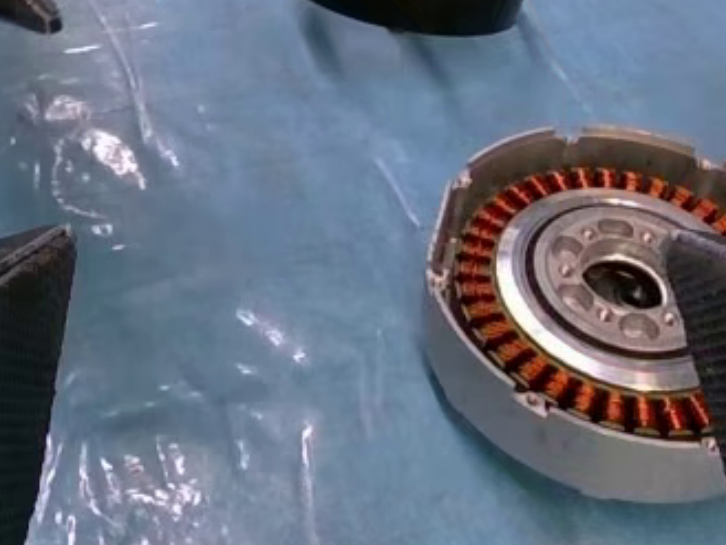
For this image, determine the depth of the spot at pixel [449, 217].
~218 millimetres

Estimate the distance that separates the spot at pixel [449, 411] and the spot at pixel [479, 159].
~64 millimetres

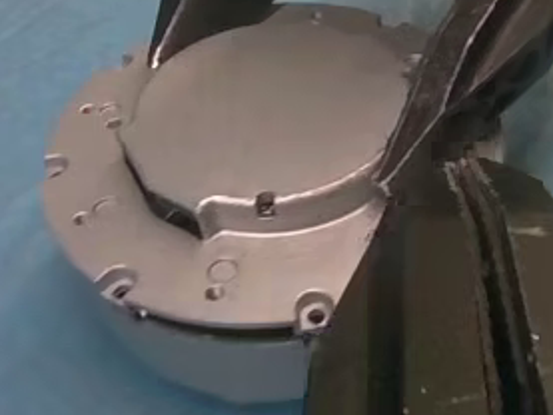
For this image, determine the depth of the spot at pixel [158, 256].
~146 millimetres

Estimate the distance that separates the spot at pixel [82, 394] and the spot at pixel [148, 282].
~49 millimetres

